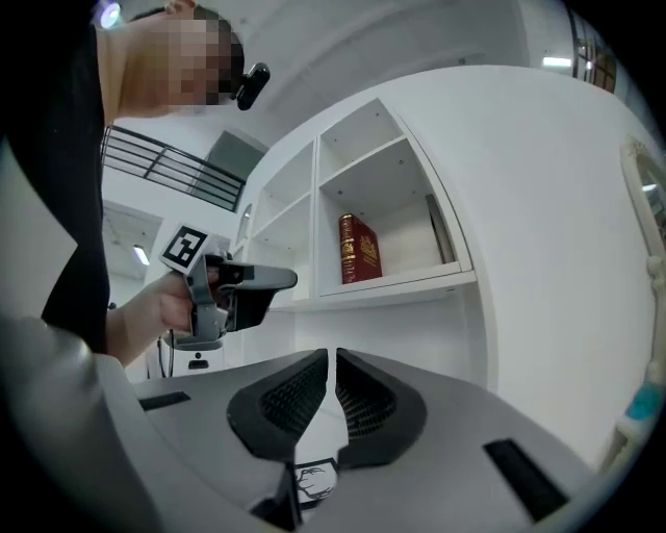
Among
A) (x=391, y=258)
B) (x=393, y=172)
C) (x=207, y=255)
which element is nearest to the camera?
(x=207, y=255)

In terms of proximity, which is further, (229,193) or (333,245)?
(229,193)

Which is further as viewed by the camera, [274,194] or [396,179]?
[274,194]

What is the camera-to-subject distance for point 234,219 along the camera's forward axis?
7.183ft

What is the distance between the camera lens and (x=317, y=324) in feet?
2.109

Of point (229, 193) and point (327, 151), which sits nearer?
point (327, 151)

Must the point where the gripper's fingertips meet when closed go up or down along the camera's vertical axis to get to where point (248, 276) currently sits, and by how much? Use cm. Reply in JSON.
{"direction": "up", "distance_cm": 4.5}

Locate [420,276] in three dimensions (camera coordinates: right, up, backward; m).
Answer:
(0.126, -0.009, -0.207)

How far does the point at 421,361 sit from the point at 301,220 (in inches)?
23.88

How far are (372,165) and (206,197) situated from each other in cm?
287.3

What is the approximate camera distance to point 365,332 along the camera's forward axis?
499 millimetres

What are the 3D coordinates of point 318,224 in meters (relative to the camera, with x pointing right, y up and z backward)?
(-0.034, 0.115, -0.382)

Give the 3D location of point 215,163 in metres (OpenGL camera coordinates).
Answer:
(-2.298, 2.098, -2.318)

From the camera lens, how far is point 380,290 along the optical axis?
24.3cm

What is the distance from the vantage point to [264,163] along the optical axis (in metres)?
1.930

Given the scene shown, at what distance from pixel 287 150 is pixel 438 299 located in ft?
6.237

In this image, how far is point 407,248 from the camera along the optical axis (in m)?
0.460

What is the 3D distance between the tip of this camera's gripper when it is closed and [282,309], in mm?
424

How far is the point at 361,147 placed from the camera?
548mm

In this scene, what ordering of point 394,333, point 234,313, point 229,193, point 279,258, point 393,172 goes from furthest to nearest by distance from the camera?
point 229,193 > point 279,258 > point 394,333 > point 393,172 > point 234,313

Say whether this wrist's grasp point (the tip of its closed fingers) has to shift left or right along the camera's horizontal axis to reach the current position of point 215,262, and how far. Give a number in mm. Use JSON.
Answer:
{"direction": "left", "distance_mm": 146}

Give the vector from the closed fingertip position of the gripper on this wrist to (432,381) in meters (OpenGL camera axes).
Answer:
(0.052, 0.003, 0.051)

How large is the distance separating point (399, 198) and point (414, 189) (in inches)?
2.17

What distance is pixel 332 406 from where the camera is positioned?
0.497 m

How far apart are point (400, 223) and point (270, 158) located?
87.10 inches

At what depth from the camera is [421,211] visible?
446mm

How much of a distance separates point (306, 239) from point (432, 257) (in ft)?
1.693
